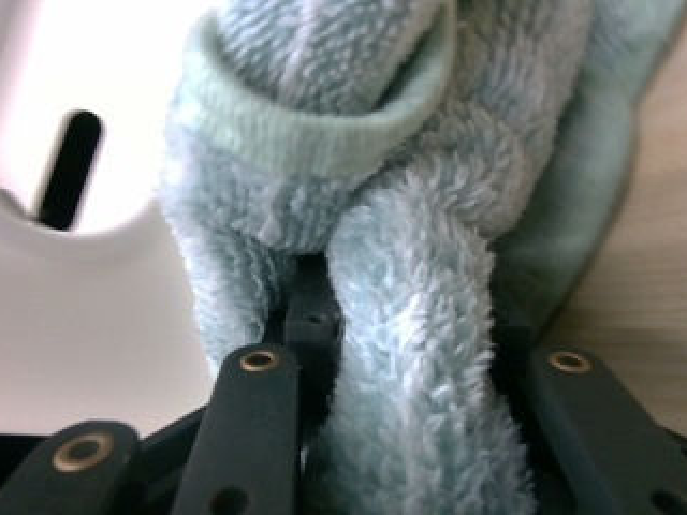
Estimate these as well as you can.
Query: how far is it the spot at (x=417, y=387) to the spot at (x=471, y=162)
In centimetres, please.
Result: The distance is about 4 centimetres.
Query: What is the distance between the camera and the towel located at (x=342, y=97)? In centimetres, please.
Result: Its depth is about 7 centimetres.
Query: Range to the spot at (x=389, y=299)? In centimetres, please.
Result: Its depth is about 7 centimetres.
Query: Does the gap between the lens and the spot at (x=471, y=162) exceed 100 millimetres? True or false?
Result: false
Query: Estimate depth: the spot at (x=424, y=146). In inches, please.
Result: It's roughly 3 inches from the lens.
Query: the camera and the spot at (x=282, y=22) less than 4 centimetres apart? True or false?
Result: false
